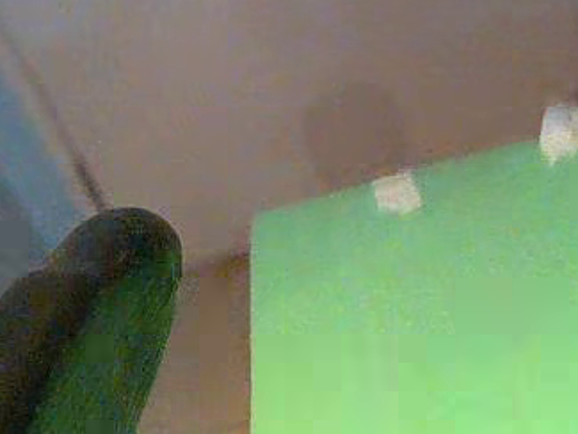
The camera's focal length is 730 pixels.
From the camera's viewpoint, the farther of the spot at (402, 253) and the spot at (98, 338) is the spot at (402, 253).
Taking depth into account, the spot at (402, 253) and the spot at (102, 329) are 14.7 inches apart.
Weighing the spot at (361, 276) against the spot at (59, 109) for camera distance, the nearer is the spot at (361, 276).
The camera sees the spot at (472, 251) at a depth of 16.7 inches.
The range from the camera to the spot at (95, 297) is 3.1 inches.
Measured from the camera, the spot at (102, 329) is 3.1 inches away.
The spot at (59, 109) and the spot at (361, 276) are 28.7 inches apart.
